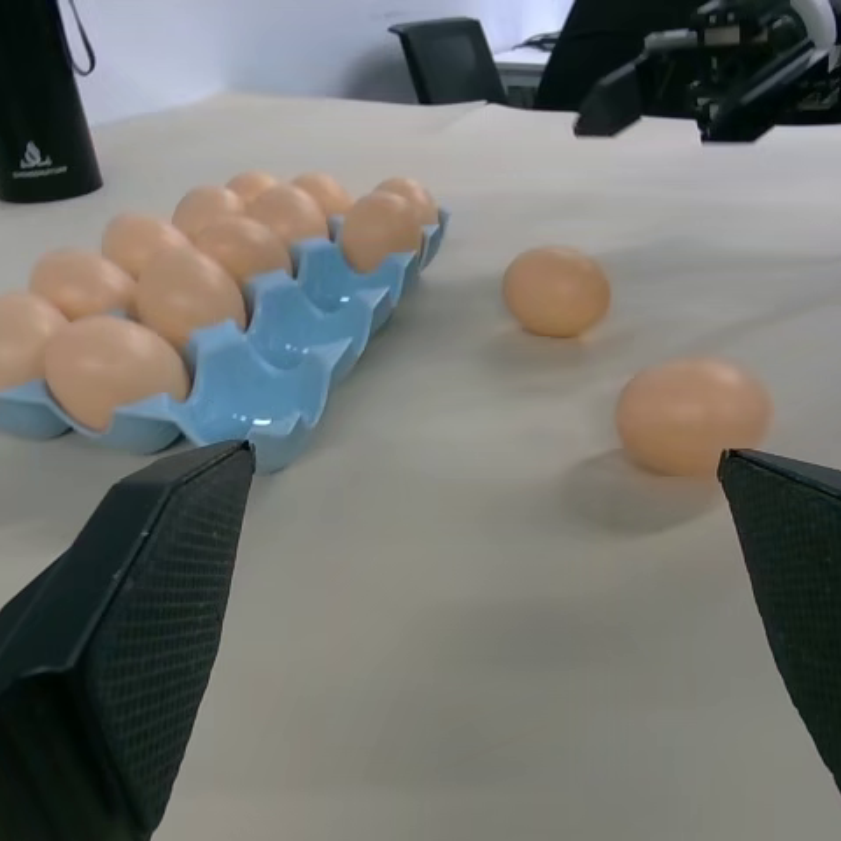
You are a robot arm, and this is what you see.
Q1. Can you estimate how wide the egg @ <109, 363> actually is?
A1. Approximately 40 mm.

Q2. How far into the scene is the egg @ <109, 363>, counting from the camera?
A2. Estimated at 220 mm.

